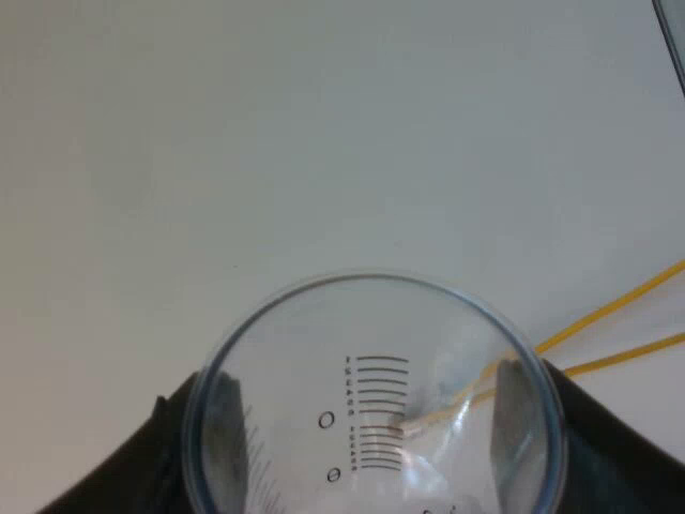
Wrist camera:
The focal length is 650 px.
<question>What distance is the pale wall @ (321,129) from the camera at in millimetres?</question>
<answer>909</answer>
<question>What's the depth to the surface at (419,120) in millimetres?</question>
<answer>931</answer>
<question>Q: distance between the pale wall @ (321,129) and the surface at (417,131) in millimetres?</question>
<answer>139</answer>
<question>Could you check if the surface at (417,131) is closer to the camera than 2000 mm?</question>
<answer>Yes</answer>
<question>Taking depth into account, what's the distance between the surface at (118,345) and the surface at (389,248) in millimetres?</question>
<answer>398</answer>
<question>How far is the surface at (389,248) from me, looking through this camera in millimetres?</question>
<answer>943</answer>
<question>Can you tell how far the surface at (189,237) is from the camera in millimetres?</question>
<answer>891</answer>
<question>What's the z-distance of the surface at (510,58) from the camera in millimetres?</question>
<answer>935</answer>
